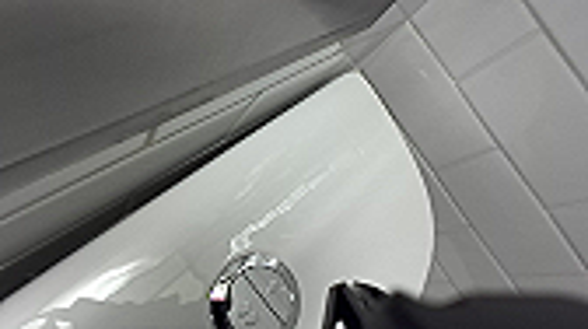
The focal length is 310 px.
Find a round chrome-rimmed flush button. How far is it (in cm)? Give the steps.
Pixel: (253, 292)
Opposite edges: (211, 290), (295, 290)
Size in pixels = 295 - 211 = 84 px
True size ≈ 5.4 cm
Distance from the camera = focal length * true size / size in pixels = 310 * 5.4 / 84 = 19.9 cm
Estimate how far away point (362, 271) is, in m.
0.23
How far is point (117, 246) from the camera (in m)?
0.17
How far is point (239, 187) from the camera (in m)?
0.22
